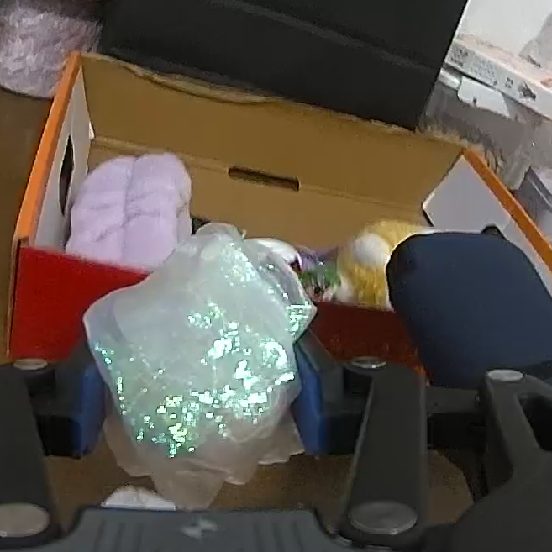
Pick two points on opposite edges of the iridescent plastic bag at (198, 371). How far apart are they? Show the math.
Physical size: about 5.3 cm
Opposite edges: (107, 435), (306, 296)
Size in the image = sqrt((306 - 107)^2 + (435 - 296)^2) = 243 px
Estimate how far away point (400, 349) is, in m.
0.280
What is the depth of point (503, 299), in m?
0.189
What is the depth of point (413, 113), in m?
0.481
